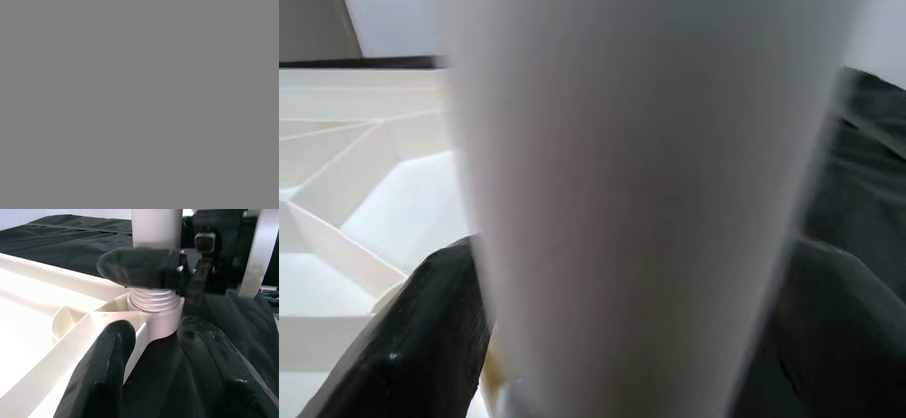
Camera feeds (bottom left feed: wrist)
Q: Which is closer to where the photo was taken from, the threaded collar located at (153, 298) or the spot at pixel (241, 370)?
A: the spot at pixel (241, 370)
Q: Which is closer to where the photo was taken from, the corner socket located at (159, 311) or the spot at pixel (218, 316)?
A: the corner socket located at (159, 311)
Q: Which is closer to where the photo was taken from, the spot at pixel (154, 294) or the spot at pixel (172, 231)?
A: the spot at pixel (172, 231)
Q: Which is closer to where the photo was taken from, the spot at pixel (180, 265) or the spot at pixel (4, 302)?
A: the spot at pixel (180, 265)
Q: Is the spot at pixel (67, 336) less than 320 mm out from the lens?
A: yes
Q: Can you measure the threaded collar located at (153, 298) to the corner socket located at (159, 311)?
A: about 13 mm
